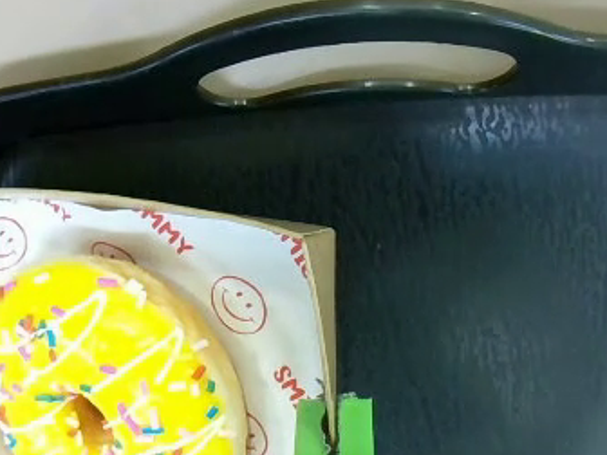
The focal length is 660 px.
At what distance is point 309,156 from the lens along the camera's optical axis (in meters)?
0.190

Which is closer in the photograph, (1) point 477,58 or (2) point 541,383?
(1) point 477,58

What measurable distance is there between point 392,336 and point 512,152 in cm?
7.2

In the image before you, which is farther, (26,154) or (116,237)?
(26,154)

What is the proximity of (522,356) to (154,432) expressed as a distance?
0.125 metres

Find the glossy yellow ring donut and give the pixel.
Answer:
[149,358]

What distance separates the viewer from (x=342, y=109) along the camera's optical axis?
0.184 meters

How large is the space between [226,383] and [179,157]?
0.238ft

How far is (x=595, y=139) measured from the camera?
180 mm

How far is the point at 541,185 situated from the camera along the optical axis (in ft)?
0.614

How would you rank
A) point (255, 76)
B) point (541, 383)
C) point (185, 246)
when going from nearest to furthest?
point (185, 246)
point (255, 76)
point (541, 383)

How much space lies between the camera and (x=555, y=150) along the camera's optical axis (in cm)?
18.2

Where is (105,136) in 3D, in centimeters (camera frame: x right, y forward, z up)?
(-6.0, 19.3, 2.8)

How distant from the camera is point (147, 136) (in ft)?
0.630

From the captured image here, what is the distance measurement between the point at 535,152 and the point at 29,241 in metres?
0.144

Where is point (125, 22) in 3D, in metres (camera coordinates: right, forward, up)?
(-0.052, 0.181, 0.060)

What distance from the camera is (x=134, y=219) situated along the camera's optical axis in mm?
156

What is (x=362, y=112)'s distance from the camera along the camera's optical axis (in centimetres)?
18.4
